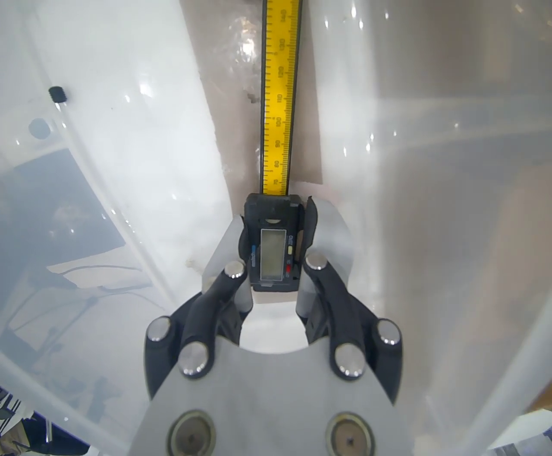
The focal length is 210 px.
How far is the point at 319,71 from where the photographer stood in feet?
0.321

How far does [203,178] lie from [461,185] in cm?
15.7

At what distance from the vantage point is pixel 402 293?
0.528ft

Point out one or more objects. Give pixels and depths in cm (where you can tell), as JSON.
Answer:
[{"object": "digital caliper", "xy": [279, 85], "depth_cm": 8.9}, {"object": "clear bin", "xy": [128, 108]}]

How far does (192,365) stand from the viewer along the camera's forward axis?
0.178ft

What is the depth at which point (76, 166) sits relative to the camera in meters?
0.124

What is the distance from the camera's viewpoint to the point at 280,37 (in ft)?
0.268

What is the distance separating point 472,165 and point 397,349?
118 millimetres

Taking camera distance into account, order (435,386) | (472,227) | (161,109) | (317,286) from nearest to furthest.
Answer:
(317,286) < (161,109) < (472,227) < (435,386)

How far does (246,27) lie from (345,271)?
121 mm

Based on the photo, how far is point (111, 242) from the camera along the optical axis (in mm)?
150

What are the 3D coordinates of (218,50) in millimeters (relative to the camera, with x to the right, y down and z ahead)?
(-27, -82, 96)

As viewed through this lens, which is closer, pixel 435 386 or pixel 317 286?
pixel 317 286

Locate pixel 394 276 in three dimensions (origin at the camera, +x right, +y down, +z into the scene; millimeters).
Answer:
(90, 42, 153)

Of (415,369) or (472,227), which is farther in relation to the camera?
(415,369)

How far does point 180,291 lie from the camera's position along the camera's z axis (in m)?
0.171

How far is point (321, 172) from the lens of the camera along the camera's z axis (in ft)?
0.394

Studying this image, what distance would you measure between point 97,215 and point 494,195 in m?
0.265
